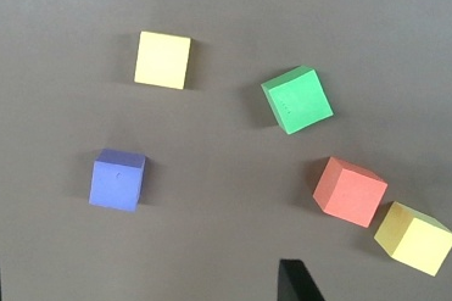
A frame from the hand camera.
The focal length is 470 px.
> The blue block located at (117,178) is where the green block located at (295,95) has to end up. Which way does it move, left or right?
left
> To get to the green block located at (295,95), what vertical direction in the photo does the blue block located at (117,178) need to move in?
up
